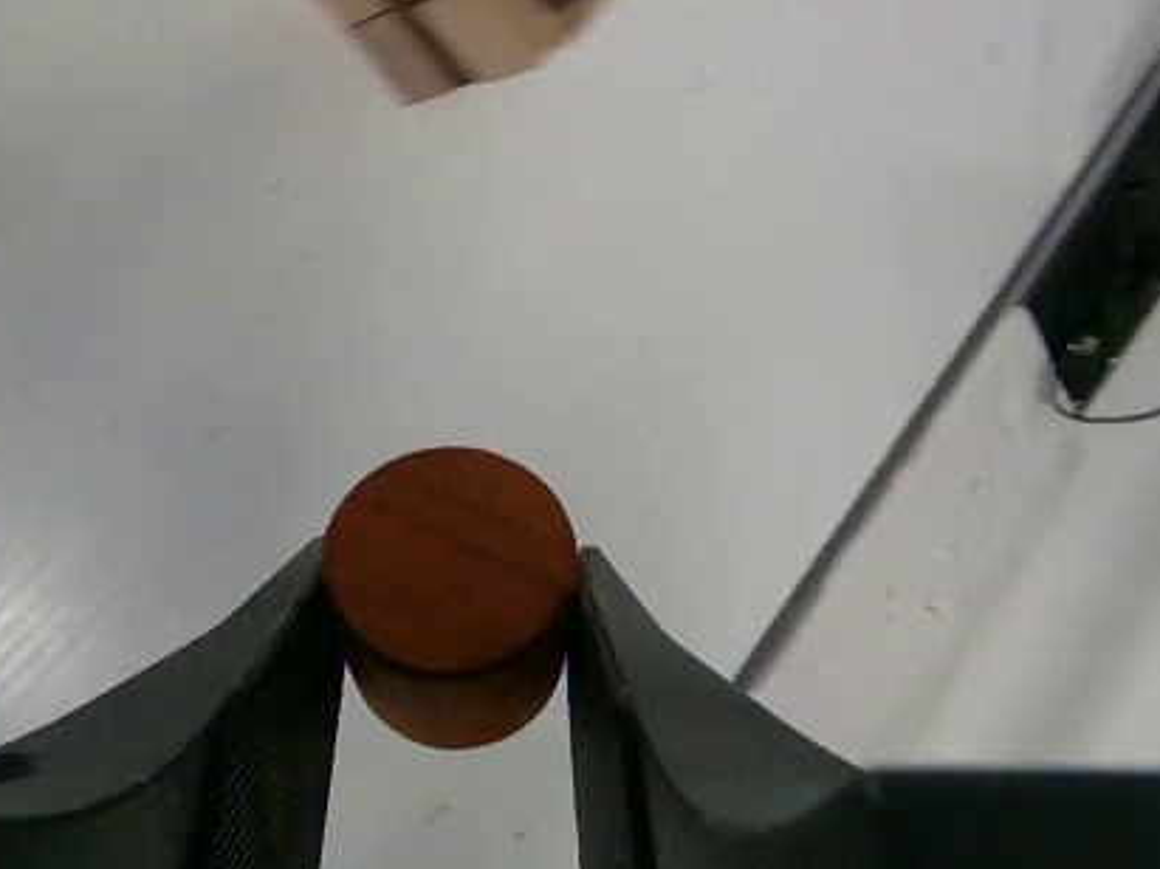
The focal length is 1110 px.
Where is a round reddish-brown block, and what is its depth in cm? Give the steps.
Position in the image: (450, 565)
Opposite edges: (345, 630), (577, 560)
Size in pixels = sqrt((577 - 345)^2 + (630 - 560)^2) = 242 px
Actual size ≈ 2.8 cm
Distance from the camera = focal length * actual size / size in pixels = 1110 * 2.8 / 242 = 12.8 cm
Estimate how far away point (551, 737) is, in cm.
42.2
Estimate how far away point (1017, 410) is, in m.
0.562
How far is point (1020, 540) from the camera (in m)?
0.577
